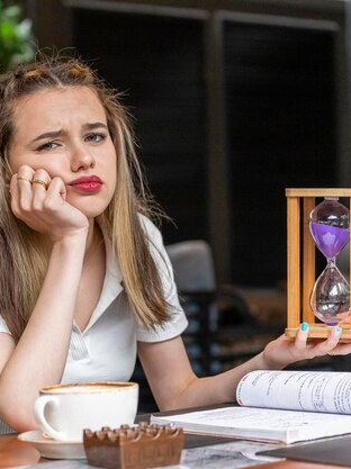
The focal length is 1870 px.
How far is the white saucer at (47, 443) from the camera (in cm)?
201.0
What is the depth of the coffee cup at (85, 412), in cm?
200.8
